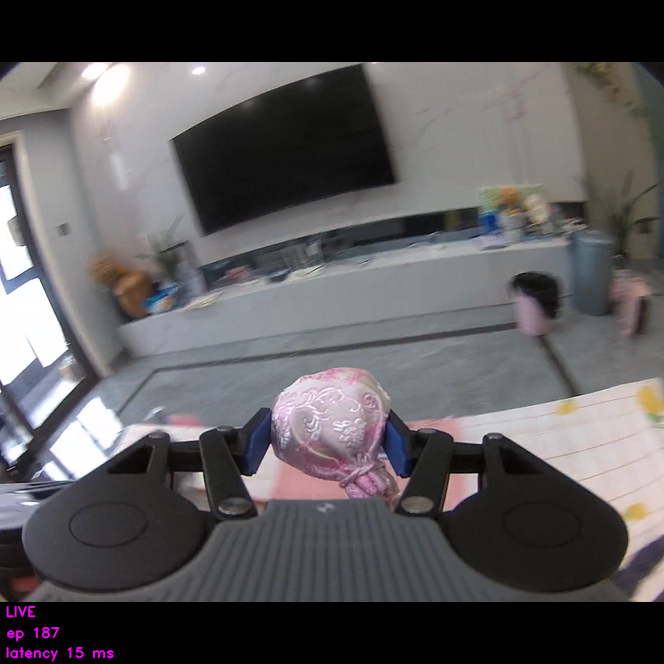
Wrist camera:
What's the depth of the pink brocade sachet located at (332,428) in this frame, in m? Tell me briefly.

Close to 0.12 m.

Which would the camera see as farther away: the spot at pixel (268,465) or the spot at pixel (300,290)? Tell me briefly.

the spot at pixel (300,290)

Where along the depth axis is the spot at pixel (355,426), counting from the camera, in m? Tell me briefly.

0.12 m, roughly.

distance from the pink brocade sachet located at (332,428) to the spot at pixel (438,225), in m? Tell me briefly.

1.71 m

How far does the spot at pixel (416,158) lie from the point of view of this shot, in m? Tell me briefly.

Roughly 1.37 m.

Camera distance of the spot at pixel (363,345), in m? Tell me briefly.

1.49 m.

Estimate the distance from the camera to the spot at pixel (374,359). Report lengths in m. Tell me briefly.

1.38 m, roughly.

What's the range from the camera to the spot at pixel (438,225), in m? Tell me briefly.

It's roughly 1.56 m from the lens.

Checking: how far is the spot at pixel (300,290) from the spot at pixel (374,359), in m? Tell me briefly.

0.56 m or so.

